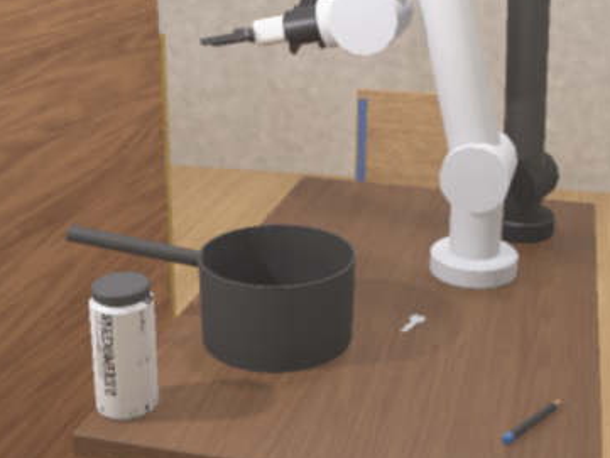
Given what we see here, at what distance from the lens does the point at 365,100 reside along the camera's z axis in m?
2.926

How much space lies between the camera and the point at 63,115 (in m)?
1.538

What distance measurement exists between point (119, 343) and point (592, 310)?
66.2cm

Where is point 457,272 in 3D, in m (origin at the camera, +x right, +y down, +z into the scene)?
(0.221, 0.064, 1.383)

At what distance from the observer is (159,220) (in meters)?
1.956

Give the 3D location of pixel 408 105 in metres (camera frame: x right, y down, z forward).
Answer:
(0.319, -0.381, 2.915)

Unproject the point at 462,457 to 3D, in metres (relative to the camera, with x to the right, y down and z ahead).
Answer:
(0.165, 0.239, 1.013)

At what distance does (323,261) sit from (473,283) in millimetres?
234

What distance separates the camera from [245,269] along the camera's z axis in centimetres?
132.0

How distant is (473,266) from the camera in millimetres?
1377

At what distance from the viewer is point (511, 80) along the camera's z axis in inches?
58.35

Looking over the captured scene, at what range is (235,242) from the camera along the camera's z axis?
4.256 feet

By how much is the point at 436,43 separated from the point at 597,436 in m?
0.565

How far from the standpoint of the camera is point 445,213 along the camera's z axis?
5.476ft

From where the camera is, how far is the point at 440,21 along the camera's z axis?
1.284 metres
